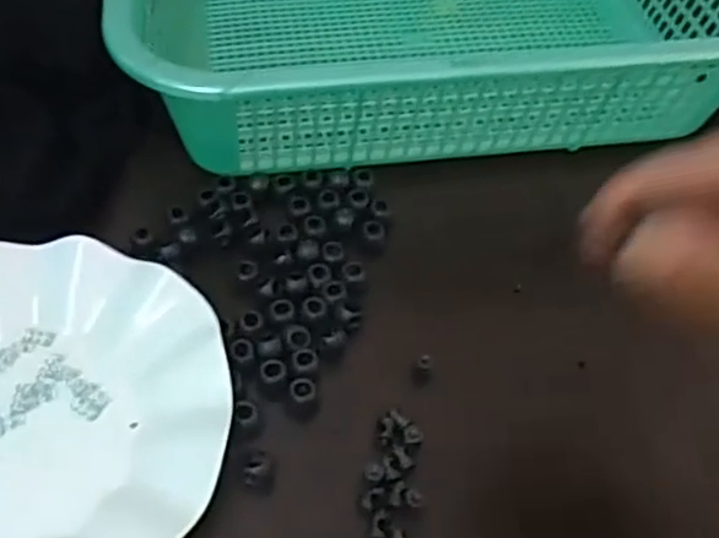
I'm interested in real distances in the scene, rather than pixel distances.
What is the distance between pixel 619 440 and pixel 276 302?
0.21 m

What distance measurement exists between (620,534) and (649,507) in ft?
0.07

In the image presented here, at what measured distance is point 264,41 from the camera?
51.4 cm

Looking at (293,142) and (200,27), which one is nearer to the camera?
(293,142)

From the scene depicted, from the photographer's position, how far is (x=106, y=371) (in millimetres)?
354

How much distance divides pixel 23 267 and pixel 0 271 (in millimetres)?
12

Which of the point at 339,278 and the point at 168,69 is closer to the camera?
the point at 168,69

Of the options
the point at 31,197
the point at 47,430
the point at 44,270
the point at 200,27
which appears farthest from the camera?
the point at 200,27

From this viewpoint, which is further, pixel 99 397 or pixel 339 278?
pixel 339 278

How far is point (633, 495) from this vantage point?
0.43 m

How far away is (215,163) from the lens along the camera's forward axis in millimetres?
428

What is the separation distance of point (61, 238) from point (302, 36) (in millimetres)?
237

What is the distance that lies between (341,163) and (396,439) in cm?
16.2

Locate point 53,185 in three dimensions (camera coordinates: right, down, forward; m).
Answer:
(-0.173, -0.047, 0.414)

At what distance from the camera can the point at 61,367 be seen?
0.35 m

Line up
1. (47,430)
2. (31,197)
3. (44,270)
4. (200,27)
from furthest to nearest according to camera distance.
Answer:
(200,27), (31,197), (44,270), (47,430)

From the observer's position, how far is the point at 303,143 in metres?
0.41

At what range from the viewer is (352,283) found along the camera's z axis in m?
0.40

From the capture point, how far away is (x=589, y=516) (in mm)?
432

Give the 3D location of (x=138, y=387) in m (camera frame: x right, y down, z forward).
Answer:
(-0.104, 0.055, 0.350)

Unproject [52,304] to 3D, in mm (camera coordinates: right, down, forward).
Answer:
(-153, 18, 368)

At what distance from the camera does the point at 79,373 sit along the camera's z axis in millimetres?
354
